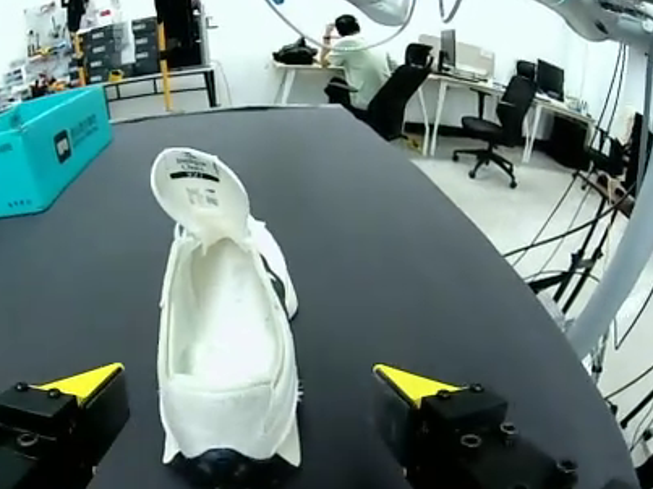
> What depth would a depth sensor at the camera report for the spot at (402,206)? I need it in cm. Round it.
52
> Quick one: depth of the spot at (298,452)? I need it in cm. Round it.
20
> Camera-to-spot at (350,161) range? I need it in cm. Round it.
66
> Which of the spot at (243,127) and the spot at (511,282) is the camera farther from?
spot at (243,127)
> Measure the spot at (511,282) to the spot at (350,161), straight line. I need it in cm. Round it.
39
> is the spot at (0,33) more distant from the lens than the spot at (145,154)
Yes.
